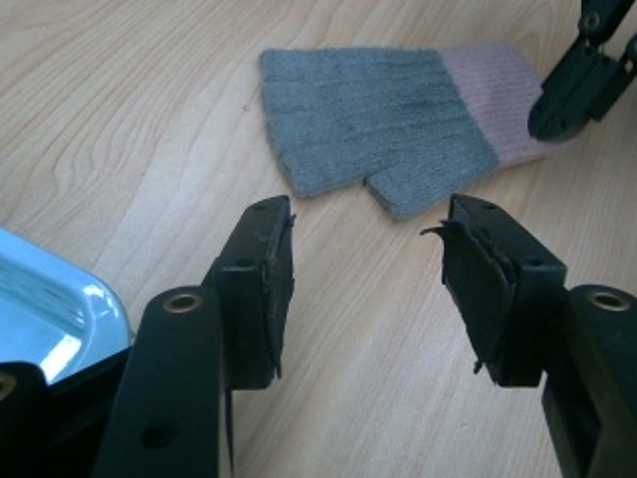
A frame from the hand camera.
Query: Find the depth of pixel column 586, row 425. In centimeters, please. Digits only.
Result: 6.4
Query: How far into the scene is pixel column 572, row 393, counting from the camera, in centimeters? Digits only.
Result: 6.8
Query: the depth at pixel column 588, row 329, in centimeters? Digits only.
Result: 6.4
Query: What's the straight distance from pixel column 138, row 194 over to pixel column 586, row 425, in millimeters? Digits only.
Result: 187
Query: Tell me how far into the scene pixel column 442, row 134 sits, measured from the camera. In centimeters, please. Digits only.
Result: 22.9
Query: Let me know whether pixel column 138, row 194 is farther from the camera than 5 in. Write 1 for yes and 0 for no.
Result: 1
